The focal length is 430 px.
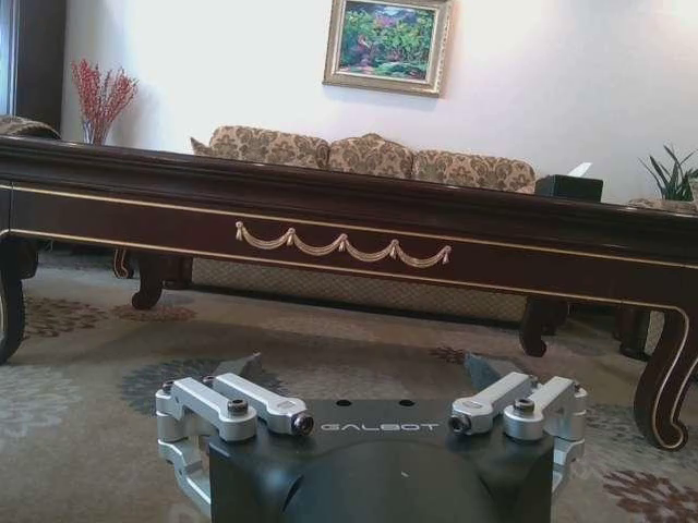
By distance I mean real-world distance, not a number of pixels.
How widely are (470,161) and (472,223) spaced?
1886 mm

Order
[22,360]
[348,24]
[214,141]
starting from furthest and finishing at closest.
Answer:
[348,24]
[214,141]
[22,360]

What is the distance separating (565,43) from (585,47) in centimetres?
13.3

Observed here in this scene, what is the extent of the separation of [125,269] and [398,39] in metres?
2.233

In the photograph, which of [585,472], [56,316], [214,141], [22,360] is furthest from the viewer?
[214,141]

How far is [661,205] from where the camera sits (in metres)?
1.705

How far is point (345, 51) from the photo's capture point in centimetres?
285.9

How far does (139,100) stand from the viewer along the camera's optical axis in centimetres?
293.1

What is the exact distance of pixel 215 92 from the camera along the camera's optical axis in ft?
9.555

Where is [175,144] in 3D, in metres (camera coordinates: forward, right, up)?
(2.941, -1.168, 0.832)

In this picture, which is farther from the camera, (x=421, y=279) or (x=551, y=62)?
(x=551, y=62)

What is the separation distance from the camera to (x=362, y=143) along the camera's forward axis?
2.680 m

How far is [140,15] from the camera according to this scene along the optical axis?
2875 millimetres

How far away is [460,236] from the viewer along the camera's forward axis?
0.889 metres

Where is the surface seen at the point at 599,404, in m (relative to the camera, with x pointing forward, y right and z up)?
(1.152, 0.693, -0.382)

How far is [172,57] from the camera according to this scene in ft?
9.503

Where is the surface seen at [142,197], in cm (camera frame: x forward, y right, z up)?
(89.9, -42.6, 14.1)

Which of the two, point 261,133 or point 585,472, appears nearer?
point 585,472

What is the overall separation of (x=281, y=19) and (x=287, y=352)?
2.473 metres

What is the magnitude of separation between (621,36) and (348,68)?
1.813 metres

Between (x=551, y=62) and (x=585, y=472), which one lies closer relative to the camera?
(x=585, y=472)

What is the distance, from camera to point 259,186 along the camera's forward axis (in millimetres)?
883

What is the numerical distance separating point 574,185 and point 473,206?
0.363 m
